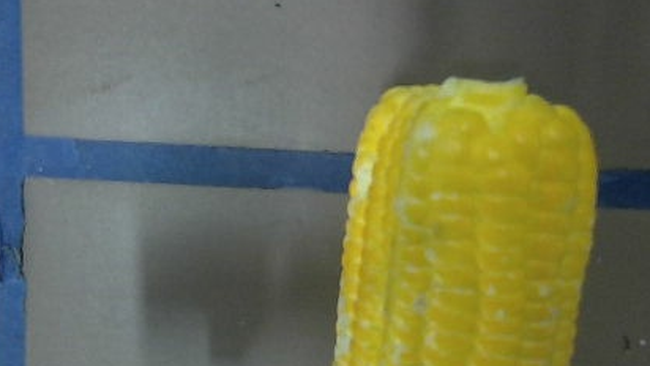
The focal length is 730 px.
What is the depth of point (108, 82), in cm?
17.7
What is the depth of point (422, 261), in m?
0.137
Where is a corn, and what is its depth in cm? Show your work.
Position in the image: (472, 204)
Endpoints: (337, 307), (574, 331)
Apparent size = √((574 - 337)² + (331 - 307)²) = 238 px
Real size ≈ 4.7 cm
Depth = focal length · real size / apparent size = 730 · 4.7 / 238 = 14.4 cm
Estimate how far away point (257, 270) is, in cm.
18.3
